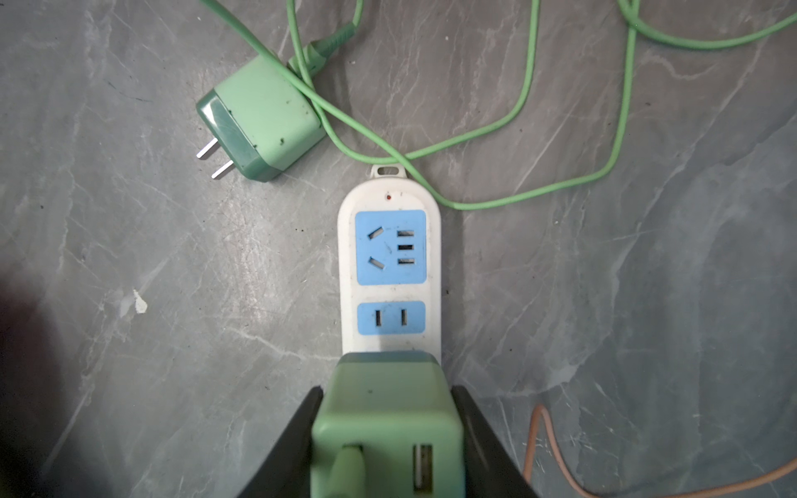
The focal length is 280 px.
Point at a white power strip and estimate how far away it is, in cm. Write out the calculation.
Pixel: (388, 216)
Edge pixels: (339, 263), (440, 263)
Size in pixels = 440 − 339 = 101 px
Actual size ≈ 5.0 cm
Depth = focal length × actual size ÷ size in pixels = 280 × 5.0 ÷ 101 = 13.9 cm
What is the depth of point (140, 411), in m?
0.175
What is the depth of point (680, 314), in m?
0.174
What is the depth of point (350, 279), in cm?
13.8
